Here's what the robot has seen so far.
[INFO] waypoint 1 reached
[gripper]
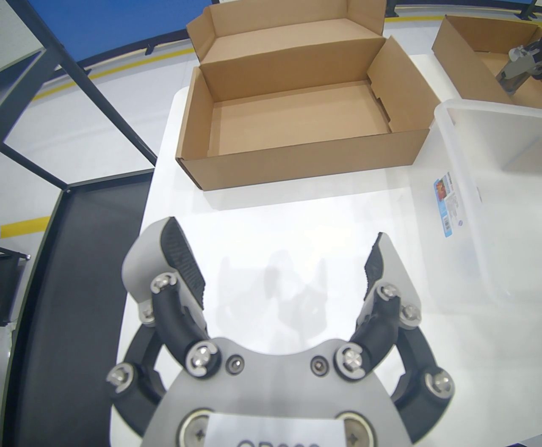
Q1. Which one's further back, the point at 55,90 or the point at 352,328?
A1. The point at 55,90 is farther.

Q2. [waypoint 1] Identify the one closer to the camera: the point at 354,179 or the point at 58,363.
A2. Pretty sure it's the point at 354,179.

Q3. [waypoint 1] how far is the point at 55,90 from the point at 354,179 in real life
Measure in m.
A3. approx 2.323m

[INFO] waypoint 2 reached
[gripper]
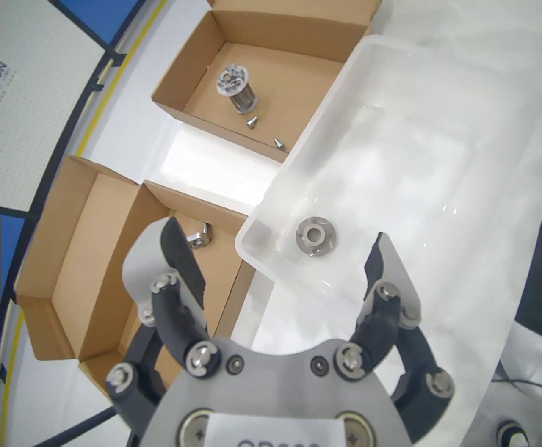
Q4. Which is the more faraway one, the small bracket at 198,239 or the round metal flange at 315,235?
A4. The small bracket is more distant.

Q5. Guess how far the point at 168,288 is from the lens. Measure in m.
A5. 0.081m, roughly.

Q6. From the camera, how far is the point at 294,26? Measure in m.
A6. Approximately 0.301m.

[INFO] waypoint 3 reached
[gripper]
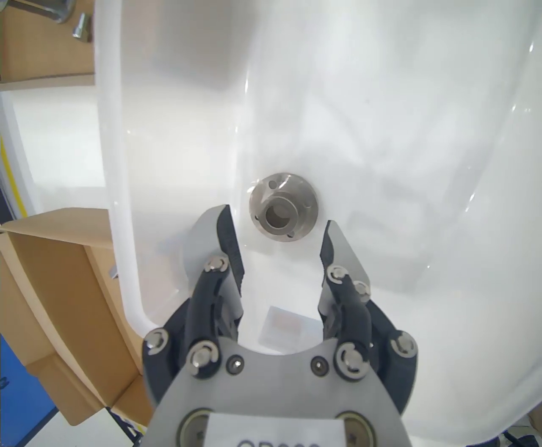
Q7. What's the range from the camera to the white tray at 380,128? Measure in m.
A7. Somewhere near 0.127m.

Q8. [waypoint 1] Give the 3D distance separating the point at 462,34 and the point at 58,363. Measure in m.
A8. My estimate is 0.958m.

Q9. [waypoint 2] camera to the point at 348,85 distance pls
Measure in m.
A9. 0.232m.

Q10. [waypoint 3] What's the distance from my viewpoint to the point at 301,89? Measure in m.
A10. The camera is 0.129m from the point at 301,89.

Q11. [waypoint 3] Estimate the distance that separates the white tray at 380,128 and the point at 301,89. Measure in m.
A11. Around 0.057m, point to point.

